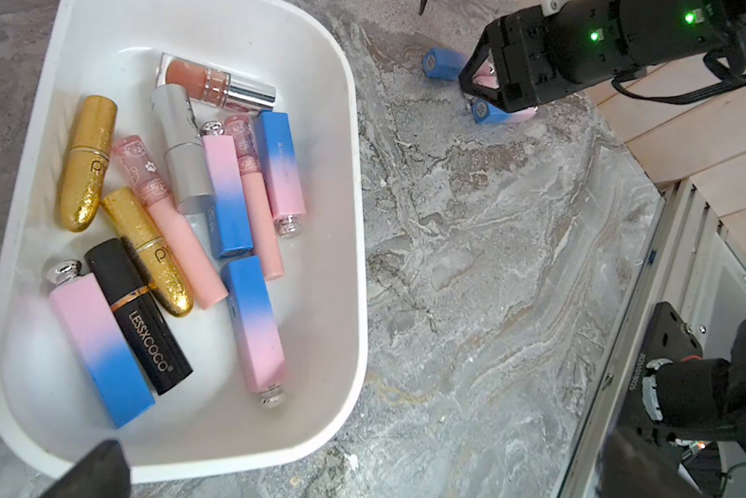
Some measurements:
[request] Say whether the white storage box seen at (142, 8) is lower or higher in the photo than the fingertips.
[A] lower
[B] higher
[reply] [B] higher
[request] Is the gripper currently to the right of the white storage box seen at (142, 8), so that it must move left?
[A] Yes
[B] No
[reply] [A] Yes
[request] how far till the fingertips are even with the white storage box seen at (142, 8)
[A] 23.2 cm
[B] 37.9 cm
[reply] [A] 23.2 cm
